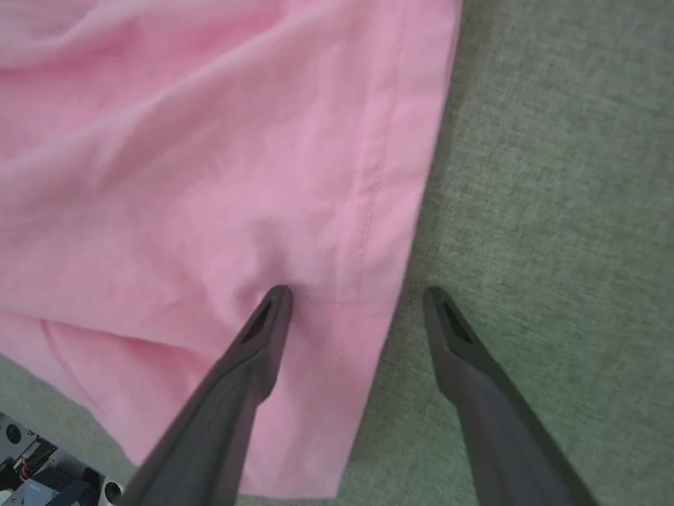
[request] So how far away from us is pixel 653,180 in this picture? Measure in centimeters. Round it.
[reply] 8 centimeters.
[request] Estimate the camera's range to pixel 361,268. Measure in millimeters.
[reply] 95 millimeters.
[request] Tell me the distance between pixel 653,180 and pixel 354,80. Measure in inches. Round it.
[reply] 3 inches.
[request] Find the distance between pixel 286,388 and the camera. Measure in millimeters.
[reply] 110 millimeters.
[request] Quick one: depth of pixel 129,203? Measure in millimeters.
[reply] 112 millimeters.
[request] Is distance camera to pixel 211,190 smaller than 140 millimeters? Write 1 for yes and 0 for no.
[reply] 1
